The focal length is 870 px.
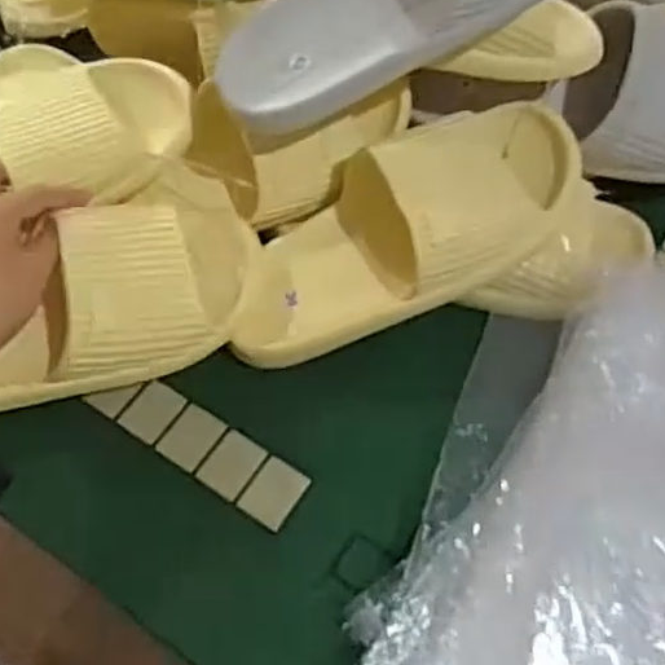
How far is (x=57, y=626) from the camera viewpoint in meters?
0.479

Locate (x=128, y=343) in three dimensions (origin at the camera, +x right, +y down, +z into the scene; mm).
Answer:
(-122, 6, 509)

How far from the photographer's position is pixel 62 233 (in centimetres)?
49.9

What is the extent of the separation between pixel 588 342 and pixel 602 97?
6.47 inches

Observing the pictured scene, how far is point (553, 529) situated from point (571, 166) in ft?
0.719

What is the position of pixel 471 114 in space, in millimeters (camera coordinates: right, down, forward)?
(88, -143, 570)

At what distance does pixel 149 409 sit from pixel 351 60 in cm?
24.7

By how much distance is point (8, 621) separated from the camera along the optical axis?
1.559ft

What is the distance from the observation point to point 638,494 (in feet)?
1.673

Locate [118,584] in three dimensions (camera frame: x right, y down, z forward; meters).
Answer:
(-0.137, 0.157, 0.551)

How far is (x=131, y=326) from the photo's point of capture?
0.507 metres

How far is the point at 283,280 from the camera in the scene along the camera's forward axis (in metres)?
0.565

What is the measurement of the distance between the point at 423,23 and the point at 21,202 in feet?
0.821

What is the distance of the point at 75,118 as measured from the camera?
20.73 inches

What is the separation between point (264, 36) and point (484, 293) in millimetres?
210

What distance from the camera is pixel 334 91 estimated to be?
1.653 feet

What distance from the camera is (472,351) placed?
21.55 inches

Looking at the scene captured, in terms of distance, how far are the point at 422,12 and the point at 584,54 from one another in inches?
4.91
